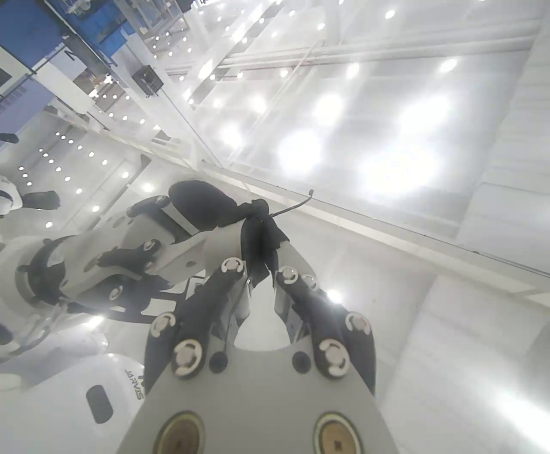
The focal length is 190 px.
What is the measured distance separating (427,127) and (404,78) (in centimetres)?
121.2

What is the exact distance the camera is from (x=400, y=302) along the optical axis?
6.911 ft

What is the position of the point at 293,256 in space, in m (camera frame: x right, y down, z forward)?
(0.018, 0.019, 0.116)

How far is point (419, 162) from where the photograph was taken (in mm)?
2369

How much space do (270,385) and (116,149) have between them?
8250 mm

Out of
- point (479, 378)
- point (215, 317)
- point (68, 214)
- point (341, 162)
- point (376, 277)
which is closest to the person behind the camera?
point (215, 317)

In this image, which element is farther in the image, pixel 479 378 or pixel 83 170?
pixel 83 170

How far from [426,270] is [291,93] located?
3864 millimetres

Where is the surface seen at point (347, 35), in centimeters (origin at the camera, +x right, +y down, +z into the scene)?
(171.9, -392.1, 395.2)

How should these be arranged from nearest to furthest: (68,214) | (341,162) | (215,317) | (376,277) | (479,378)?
(215,317) → (479,378) → (376,277) → (341,162) → (68,214)

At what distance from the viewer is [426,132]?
2.519 meters

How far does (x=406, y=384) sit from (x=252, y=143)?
387.8 centimetres

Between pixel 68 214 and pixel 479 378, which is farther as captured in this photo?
pixel 68 214

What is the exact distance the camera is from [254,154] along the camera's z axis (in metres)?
3.663

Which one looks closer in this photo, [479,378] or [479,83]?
[479,378]

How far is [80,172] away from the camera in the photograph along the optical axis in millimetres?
5951

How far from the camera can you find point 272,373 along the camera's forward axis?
0.063 metres

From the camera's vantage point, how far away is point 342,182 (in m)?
2.733

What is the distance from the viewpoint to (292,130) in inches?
137.46

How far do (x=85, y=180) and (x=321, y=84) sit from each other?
23.348ft

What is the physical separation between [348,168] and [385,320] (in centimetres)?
201.9

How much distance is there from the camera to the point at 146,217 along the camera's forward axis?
161 millimetres

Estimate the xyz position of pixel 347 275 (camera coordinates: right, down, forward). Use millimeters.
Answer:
(1076, 647, 2470)
